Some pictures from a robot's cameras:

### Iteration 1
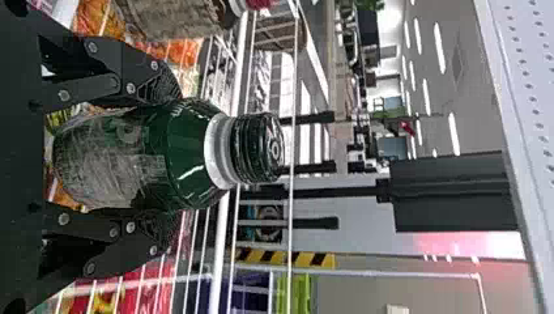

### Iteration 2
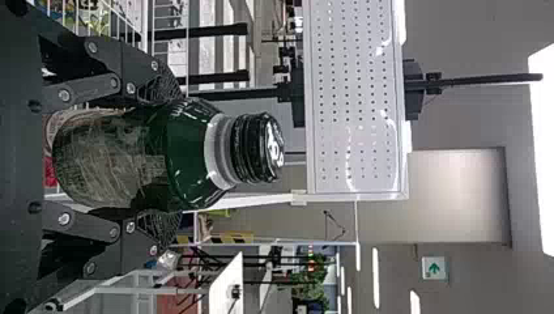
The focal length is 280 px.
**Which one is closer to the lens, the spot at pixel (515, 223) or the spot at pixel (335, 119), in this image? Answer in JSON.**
{"estimate": "spot at pixel (335, 119)"}

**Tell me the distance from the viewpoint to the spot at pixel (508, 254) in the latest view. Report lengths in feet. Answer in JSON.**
{"estimate_ft": 6.6}

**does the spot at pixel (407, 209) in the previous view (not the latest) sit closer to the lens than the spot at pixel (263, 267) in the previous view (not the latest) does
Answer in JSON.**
{"estimate": true}

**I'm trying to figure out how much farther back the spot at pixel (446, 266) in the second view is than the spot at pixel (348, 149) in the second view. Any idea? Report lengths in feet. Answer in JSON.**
{"estimate_ft": 7.3}

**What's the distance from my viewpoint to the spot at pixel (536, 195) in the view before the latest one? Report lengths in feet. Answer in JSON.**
{"estimate_ft": 0.9}

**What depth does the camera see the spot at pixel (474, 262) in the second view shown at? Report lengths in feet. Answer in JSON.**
{"estimate_ft": 7.9}

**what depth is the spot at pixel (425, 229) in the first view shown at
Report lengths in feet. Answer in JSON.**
{"estimate_ft": 4.0}

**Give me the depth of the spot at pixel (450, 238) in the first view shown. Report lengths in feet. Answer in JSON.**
{"estimate_ft": 5.7}

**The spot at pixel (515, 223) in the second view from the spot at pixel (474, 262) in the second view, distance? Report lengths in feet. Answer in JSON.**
{"estimate_ft": 2.1}

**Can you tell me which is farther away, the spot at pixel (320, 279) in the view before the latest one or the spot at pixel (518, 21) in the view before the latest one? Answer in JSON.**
{"estimate": "spot at pixel (320, 279) in the view before the latest one"}

